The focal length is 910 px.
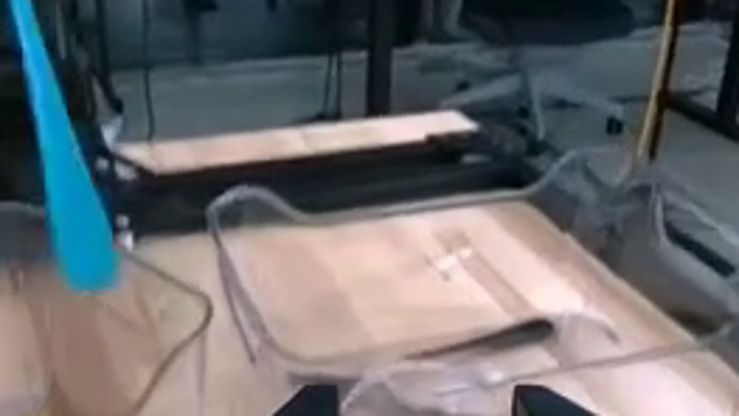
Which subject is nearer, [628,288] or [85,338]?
[85,338]

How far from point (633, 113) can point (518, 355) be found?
3108 millimetres

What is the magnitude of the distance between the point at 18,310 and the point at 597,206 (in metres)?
0.38

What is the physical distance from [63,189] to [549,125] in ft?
10.39

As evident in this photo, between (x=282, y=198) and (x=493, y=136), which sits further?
(x=493, y=136)

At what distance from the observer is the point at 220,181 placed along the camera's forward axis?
2.356 feet

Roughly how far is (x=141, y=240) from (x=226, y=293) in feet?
0.34

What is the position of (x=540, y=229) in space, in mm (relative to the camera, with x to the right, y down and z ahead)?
(127, 17, 678)

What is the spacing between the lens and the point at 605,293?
59.4 centimetres

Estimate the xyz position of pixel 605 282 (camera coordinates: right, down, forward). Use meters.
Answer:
(0.156, 0.050, 0.606)

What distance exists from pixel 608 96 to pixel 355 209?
119.72 inches

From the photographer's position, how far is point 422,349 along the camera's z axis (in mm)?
531

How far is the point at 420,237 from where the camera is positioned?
661 millimetres

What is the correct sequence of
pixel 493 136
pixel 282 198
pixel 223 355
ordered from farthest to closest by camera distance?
pixel 493 136
pixel 282 198
pixel 223 355

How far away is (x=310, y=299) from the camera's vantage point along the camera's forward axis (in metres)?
0.58

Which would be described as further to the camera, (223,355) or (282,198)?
(282,198)

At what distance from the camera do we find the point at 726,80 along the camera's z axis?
338.8 cm

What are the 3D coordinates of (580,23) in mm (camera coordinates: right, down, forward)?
(705, -611, 3104)

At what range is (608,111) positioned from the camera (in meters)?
3.43

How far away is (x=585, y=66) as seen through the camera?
12.226ft

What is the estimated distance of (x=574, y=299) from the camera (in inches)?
23.10

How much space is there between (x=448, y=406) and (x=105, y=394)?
0.19 meters

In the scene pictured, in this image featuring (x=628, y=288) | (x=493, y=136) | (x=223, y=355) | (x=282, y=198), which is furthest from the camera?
(x=493, y=136)
